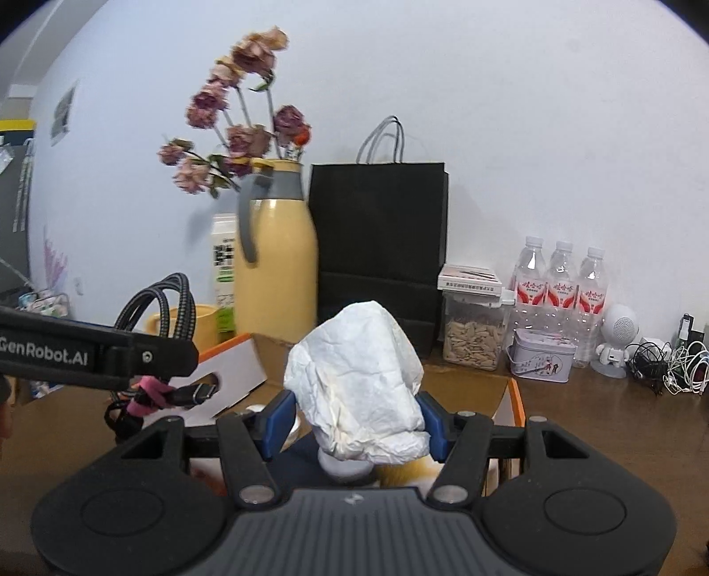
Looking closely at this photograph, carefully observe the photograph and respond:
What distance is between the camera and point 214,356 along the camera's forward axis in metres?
0.353

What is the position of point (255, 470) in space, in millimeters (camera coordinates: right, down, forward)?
(-21, 33, 64)

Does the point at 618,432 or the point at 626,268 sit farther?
the point at 626,268

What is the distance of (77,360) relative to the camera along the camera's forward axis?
76mm

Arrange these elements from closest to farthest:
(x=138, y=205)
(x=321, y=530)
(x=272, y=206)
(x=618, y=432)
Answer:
(x=321, y=530)
(x=618, y=432)
(x=272, y=206)
(x=138, y=205)

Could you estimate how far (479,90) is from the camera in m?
0.500

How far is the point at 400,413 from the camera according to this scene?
111 mm

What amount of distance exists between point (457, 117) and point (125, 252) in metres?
1.137

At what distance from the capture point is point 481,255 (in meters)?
0.594

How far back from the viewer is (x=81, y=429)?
271mm

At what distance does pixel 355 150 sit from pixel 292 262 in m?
0.321

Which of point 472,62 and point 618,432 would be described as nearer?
point 618,432

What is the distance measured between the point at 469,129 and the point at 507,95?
115 millimetres

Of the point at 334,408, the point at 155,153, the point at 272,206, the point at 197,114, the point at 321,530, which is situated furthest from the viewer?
the point at 155,153

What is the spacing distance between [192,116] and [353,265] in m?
0.457

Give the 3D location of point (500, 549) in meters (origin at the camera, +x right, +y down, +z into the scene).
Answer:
(0.023, 0.037, 0.040)

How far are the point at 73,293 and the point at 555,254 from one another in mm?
1951

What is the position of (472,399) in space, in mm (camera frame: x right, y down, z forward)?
(128, 87, 338)

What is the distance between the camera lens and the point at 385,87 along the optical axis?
0.561m

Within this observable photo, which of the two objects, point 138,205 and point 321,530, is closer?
point 321,530

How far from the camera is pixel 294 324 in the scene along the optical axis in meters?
0.501

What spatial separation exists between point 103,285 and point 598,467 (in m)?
1.517

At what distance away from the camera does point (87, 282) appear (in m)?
1.137
